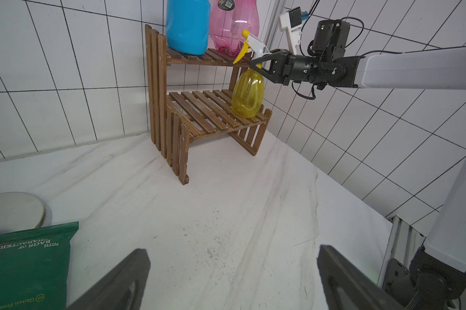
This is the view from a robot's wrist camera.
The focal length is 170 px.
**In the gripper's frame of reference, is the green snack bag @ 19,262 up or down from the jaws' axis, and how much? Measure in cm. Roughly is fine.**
14 cm down

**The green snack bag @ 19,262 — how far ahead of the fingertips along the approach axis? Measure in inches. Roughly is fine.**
Approx. 3 in

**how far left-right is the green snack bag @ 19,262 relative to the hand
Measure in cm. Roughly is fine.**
28 cm to the left

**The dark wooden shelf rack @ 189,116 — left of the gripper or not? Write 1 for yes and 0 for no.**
1

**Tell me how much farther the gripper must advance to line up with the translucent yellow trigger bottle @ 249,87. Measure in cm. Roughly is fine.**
Approx. 42 cm

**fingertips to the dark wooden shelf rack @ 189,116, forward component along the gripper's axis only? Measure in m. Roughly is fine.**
Approx. 0.37 m

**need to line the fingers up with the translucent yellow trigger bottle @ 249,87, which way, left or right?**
Right

